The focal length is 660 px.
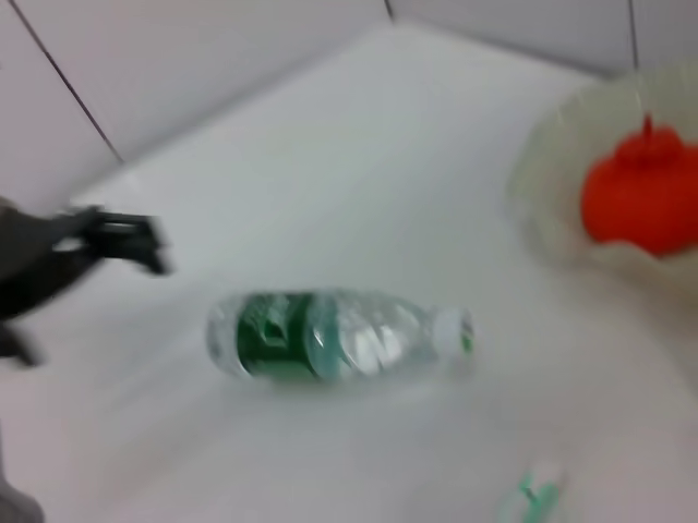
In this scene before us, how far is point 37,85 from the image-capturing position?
76.2 cm

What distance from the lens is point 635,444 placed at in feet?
1.13

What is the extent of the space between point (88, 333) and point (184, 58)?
15.34 inches

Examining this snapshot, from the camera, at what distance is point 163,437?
46.4cm

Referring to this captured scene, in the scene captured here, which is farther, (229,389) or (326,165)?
(326,165)

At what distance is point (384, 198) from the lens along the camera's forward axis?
23.27 inches

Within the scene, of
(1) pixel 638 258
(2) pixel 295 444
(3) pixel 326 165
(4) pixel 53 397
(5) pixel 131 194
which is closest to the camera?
(1) pixel 638 258

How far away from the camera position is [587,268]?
0.45 m

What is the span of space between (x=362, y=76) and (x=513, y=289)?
17.15 inches

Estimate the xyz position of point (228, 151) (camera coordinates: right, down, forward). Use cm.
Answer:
(-14.9, -13.0, 77.1)

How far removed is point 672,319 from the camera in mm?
393

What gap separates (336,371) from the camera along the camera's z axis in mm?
418

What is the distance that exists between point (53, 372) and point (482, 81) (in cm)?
49.6

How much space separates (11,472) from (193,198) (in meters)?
0.32

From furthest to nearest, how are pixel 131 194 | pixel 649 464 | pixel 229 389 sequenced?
1. pixel 131 194
2. pixel 229 389
3. pixel 649 464

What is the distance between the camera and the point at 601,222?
0.43 m

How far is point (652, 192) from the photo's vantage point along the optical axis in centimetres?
40.8

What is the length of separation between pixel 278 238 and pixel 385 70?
0.994 ft

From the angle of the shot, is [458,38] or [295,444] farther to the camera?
[458,38]

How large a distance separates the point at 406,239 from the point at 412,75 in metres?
0.29

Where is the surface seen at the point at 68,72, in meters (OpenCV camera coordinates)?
(-0.332, -0.220, 0.769)

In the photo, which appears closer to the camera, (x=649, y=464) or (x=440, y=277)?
(x=649, y=464)

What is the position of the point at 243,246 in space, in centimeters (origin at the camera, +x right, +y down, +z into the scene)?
(-10.4, -1.5, 60.8)
